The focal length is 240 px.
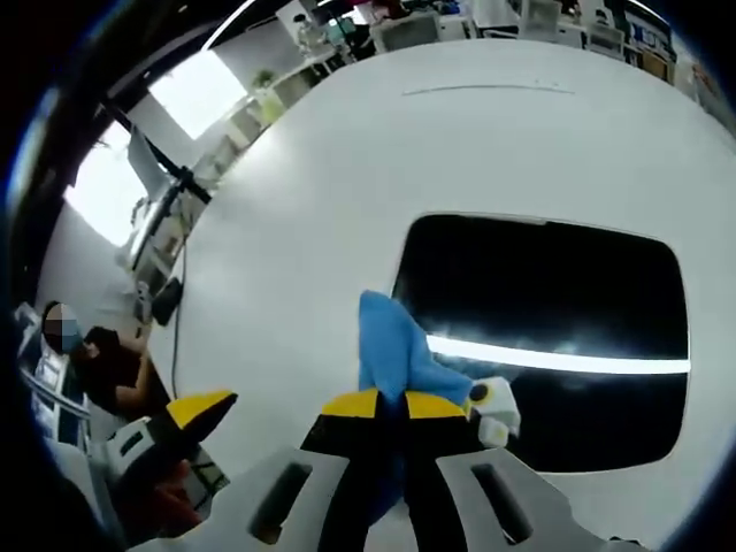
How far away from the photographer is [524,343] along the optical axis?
117mm

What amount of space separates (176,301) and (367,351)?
0.40m

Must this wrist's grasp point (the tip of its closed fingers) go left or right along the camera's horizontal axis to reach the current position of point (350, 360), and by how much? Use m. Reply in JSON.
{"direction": "left", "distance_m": 0.032}

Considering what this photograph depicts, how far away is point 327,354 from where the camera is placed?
0.17m

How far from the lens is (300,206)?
26.6 cm

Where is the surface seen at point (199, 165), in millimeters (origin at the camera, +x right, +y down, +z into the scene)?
(-3270, -2108, 3084)

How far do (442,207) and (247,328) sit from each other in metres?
0.21

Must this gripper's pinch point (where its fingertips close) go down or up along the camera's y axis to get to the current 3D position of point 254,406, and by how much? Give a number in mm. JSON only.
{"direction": "down", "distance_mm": 53}

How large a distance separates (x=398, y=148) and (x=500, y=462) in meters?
0.28

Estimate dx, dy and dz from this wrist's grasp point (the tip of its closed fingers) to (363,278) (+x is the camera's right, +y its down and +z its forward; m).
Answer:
(-0.024, -0.058, 0.057)

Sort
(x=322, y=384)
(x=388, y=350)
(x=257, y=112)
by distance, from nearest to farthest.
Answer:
1. (x=388, y=350)
2. (x=322, y=384)
3. (x=257, y=112)

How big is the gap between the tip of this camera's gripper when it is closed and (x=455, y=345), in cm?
3.7

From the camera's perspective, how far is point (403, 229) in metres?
0.19

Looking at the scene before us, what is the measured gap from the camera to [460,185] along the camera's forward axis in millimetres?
190

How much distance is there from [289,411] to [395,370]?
107 millimetres

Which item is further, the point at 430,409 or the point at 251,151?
the point at 251,151

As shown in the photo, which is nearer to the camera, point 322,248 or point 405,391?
point 405,391

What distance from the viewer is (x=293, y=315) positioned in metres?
0.20

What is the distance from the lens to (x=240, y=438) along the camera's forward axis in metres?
0.16

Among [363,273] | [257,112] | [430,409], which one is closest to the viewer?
[430,409]

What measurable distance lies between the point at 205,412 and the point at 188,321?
0.26 meters

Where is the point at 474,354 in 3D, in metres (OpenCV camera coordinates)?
(0.053, 0.041, 0.126)

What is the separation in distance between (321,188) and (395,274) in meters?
0.16

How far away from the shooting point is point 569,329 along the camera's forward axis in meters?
0.11

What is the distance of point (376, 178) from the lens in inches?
9.25

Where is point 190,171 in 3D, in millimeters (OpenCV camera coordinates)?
(-653, -377, 576)

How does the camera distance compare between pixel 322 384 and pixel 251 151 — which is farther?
pixel 251 151
